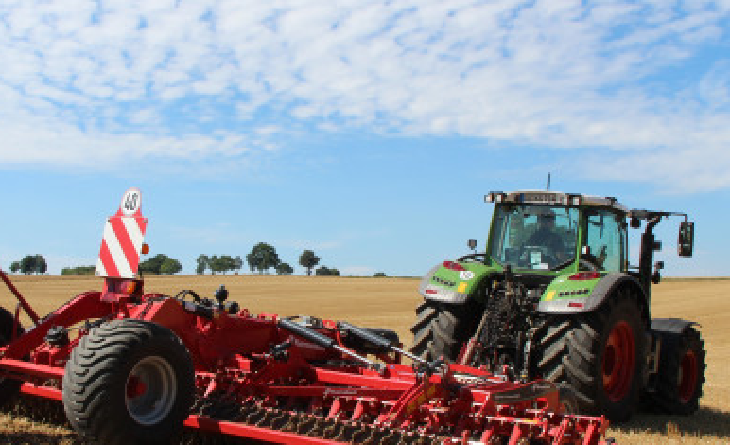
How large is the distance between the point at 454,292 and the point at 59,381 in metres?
4.34

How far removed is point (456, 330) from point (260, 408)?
3763 millimetres

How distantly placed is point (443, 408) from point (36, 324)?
287cm

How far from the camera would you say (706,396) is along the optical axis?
12406mm

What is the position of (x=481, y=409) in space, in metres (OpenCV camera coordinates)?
(0.76, 1.22, 5.84)

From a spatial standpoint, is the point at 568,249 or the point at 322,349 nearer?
the point at 322,349

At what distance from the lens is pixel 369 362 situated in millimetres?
6578

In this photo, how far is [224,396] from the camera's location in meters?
6.11

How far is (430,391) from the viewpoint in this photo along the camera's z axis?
5.71 m

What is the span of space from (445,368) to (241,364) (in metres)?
1.52

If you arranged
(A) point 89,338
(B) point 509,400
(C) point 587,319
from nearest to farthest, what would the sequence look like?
(A) point 89,338 → (B) point 509,400 → (C) point 587,319

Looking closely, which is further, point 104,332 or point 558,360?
point 558,360

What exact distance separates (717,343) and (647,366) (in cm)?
1738

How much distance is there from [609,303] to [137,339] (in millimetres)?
5013

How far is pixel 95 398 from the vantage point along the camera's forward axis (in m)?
4.67

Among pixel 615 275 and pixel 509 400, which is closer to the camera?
pixel 509 400

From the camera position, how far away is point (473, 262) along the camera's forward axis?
31.0 feet

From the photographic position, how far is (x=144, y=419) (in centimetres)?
496

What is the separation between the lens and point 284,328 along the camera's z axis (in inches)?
267

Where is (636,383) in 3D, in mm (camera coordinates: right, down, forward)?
(2681, 1597, 8970)

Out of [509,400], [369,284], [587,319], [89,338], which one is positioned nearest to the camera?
[89,338]

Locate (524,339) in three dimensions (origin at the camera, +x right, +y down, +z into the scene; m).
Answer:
(1.54, 1.14, 8.72)

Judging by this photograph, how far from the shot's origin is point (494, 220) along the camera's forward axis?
983 centimetres
